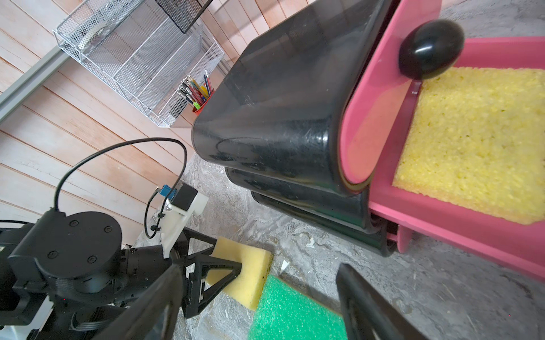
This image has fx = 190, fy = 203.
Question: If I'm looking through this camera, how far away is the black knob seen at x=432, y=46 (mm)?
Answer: Roughly 111 mm.

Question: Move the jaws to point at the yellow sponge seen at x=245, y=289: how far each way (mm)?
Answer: About 24 mm to the left and 167 mm down.

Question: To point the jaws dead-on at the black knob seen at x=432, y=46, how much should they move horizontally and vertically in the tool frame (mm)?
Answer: To center the black knob seen at x=432, y=46 on the tool axis, the gripper moves 99 mm to the right and 97 mm up.

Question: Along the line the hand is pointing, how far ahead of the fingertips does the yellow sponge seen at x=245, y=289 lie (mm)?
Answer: Around 100 mm to go.

